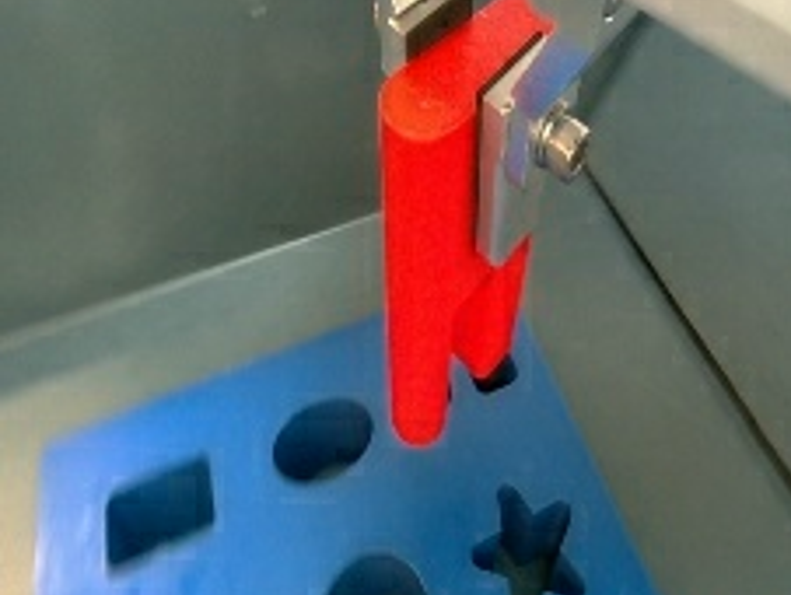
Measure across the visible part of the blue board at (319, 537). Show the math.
Real span ≈ 24.2 cm
Opposite edges: (40, 537), (624, 537)
Span in the image = 624 - 40 = 584 px
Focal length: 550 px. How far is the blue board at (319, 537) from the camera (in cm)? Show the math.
Distance = focal length · real span / span in the image = 550 · 24.2 / 584 = 22.8 cm
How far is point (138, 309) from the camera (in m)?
0.344
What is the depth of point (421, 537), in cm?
22.7
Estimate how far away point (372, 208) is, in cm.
38.9
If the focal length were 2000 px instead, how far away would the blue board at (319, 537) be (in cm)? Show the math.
Distance = focal length · real span / span in the image = 2000 · 24.2 / 584 = 82.9 cm
